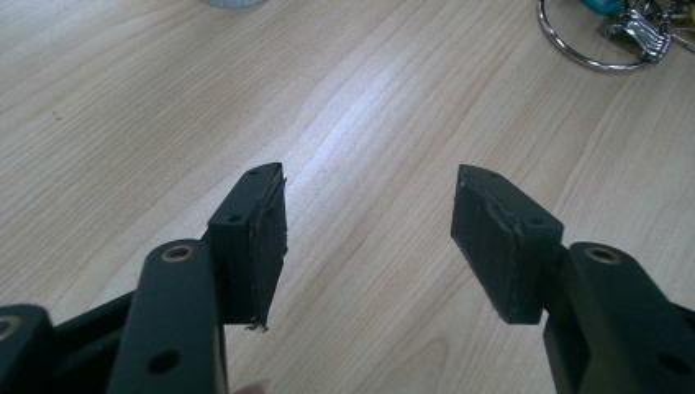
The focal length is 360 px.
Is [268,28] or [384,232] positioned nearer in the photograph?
[384,232]

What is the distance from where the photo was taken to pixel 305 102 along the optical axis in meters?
0.19

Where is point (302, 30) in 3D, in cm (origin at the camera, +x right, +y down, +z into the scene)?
(-2.5, -9.7, 20.7)

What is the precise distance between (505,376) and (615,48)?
220 mm

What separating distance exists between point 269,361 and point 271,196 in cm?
8.8

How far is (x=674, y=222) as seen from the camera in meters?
0.19

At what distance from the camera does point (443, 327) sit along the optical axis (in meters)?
0.16

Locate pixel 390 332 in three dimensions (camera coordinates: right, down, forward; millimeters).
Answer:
(20, 60, 156)

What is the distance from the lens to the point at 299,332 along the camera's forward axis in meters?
0.15

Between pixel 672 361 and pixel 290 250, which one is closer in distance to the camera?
pixel 672 361

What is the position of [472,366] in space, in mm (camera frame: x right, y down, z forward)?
(56, 75, 155)

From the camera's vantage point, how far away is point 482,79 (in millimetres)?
210

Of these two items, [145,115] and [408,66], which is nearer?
[145,115]

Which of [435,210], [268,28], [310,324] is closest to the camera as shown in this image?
[310,324]

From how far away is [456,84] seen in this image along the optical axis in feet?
0.68

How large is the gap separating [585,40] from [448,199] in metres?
0.16

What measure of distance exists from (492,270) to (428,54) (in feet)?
0.52

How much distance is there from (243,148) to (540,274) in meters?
0.14

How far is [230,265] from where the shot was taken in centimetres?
7.9

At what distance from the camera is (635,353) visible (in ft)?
0.17

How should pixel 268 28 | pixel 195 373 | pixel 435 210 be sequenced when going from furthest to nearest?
1. pixel 268 28
2. pixel 435 210
3. pixel 195 373

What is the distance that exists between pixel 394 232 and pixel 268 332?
7.3cm

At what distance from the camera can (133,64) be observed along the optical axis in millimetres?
187
